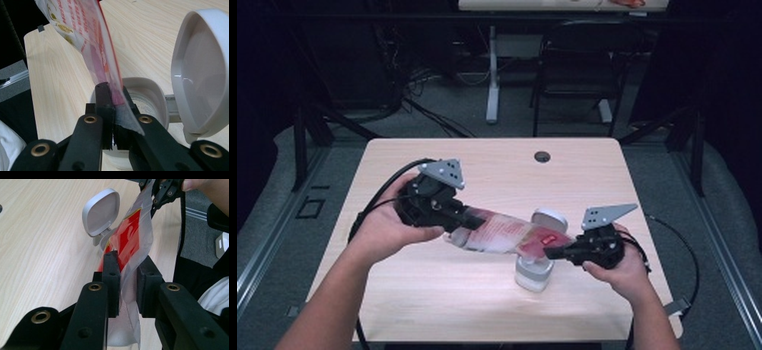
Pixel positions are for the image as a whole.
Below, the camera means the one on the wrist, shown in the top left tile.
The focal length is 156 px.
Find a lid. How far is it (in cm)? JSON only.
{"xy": [207, 71], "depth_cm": 10.0}
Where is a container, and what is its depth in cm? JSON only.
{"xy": [147, 98], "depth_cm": 17.4}
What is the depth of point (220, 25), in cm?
7.8
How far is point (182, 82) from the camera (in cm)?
13.7
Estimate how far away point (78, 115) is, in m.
0.279
